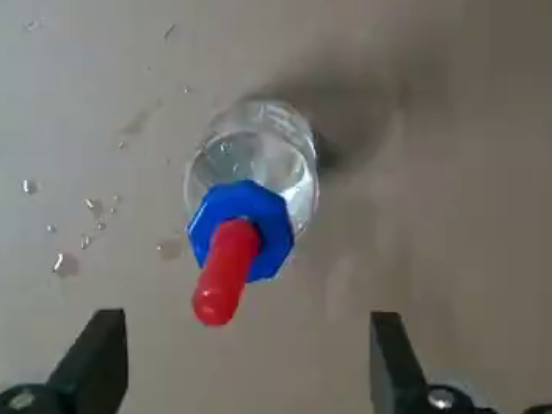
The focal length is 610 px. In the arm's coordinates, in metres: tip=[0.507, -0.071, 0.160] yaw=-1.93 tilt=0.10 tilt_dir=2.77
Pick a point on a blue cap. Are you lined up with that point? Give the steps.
Blue cap: pixel (245, 199)
Spot straight below the gripper: (257, 268)
Error right in the picture ~ -0.004 m
Error up in the picture ~ 0.018 m
Picture right, in the arm's axes = (cos(yaw), sin(yaw)) = (cos(-1.93), sin(-1.93)) = (-0.352, -0.936)
Picture up, in the arm's axes = (-sin(yaw), cos(yaw)) = (0.936, -0.352)
Move = error right * picture right + error up * picture up = -0.004 * (-0.352, -0.936) + 0.018 * (0.936, -0.352) = (0.018, -0.003) m
Goal = tip + move = (0.507, -0.071) + (0.018, -0.003) = (0.525, -0.074) m
Length of the move = sqrt(0.018**2 + (-0.003)**2) = 0.018 m
Lined up (within 0.02 m)? 0.018 < 0.02, so yes
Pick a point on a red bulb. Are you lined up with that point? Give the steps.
Red bulb: pixel (236, 243)
Spot straight below the gripper: (257, 268)
Error right in the picture ~ -0.007 m
Error up in the picture ~ 0.008 m
Picture right, in the arm's axes = (cos(yaw), sin(yaw)) = (cos(-1.93), sin(-1.93)) = (-0.352, -0.936)
Picture up, in the arm's axes = (-sin(yaw), cos(yaw)) = (0.936, -0.352)
Move = error right * picture right + error up * picture up = -0.007 * (-0.352, -0.936) + 0.008 * (0.936, -0.352) = (0.010, 0.004) m
Goal = tip + move = (0.507, -0.071) + (0.010, 0.004) = (0.517, -0.067) m
Length of the move = sqrt(0.010**2 + 0.004**2) = 0.011 m
Lined up (within 0.02 m)? 0.011 < 0.02, so yes
